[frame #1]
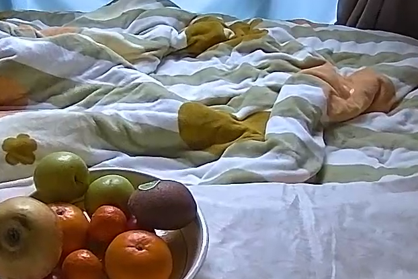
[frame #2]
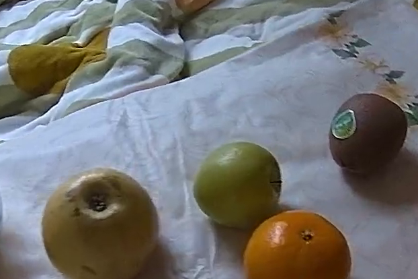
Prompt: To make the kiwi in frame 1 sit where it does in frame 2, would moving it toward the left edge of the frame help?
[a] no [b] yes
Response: a

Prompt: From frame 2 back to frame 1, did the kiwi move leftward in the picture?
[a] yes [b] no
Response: a

